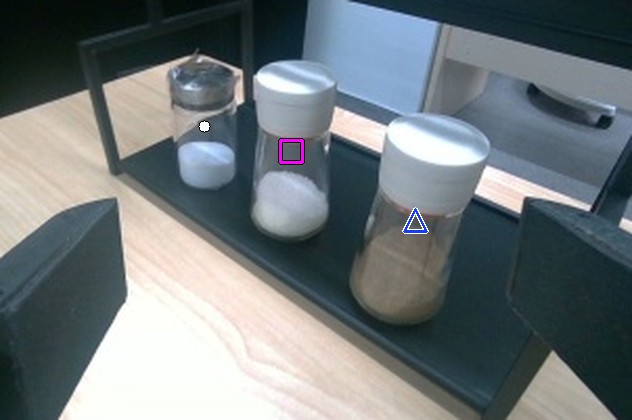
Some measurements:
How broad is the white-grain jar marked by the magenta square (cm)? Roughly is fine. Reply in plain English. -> Best guess: 6 cm.
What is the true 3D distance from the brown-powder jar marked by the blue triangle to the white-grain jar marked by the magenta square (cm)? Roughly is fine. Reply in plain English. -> approx 11 cm
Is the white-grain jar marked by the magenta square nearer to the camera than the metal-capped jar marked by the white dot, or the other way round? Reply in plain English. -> Going with the white-grain jar.
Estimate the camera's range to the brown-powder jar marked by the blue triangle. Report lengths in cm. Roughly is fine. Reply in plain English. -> It's 27 cm away.
